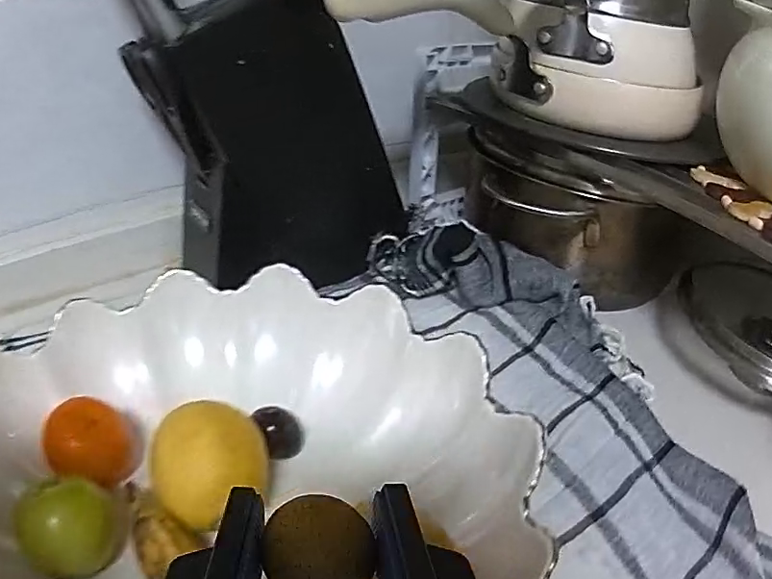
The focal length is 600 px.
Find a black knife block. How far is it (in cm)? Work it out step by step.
Position in the image: (288, 179)
Edges: (186, 168), (368, 105)
Apparent size = √((368 − 186)² + (168 − 105)²) = 193 px
True size ≈ 13.1 cm
Distance = focal length × true size ÷ apparent size = 600 × 13.1 ÷ 193 = 40.7 cm
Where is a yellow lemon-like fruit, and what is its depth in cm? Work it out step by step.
Position in the image: (209, 448)
Edges: (155, 493), (256, 426)
Apparent size = √((256 − 155)² + (493 − 426)²) = 121 px
True size ≈ 5.5 cm
Distance = focal length × true size ÷ apparent size = 600 × 5.5 ÷ 121 = 27.3 cm
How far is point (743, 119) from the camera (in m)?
0.282
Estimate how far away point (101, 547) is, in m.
0.238
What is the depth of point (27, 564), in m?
0.249
